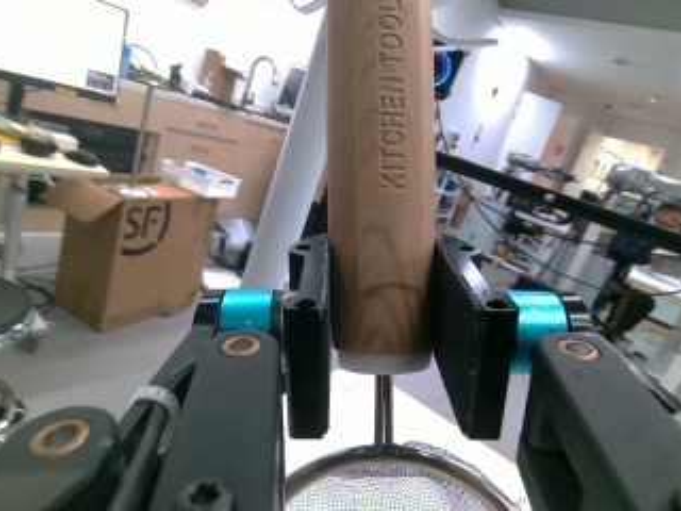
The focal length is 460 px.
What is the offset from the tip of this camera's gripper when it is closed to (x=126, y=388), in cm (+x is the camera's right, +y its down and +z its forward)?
(-69.0, 41.7, 134.6)

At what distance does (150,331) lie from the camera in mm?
1811

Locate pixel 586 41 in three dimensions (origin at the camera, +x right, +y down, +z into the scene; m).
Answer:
(2.616, -2.278, 4.907)

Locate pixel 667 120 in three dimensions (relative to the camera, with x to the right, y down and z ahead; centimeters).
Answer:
(336.2, -139.1, 474.7)

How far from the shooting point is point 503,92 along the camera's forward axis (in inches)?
193.81

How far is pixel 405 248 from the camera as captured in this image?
0.322 ft

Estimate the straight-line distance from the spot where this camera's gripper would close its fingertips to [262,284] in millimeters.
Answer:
100

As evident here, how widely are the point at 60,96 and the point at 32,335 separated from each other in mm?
1203

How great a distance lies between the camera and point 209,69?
10.058 feet

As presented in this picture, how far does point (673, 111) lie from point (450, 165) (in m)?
4.836

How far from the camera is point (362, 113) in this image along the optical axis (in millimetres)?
97

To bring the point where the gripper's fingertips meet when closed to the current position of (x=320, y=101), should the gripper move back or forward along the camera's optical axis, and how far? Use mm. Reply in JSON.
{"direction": "forward", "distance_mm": 66}

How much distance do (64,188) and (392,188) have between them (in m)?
1.767

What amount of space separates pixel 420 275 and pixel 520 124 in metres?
5.429

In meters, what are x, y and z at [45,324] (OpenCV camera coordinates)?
(-1.057, 0.248, 1.636)

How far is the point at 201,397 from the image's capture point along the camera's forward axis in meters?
0.061

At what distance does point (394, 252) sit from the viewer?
98 millimetres

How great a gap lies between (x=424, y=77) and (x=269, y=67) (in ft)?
12.053

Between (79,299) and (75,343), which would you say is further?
(79,299)

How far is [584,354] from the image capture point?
0.070 metres

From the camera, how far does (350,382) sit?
718mm

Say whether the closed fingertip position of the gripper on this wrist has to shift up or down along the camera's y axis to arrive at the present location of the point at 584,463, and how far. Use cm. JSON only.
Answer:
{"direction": "down", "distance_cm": 1.8}

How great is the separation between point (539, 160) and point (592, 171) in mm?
646

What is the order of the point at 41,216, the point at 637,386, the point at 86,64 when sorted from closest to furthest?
the point at 637,386, the point at 86,64, the point at 41,216

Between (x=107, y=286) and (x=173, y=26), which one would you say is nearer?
(x=107, y=286)

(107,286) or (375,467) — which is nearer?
(375,467)

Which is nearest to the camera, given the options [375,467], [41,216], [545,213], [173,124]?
[375,467]
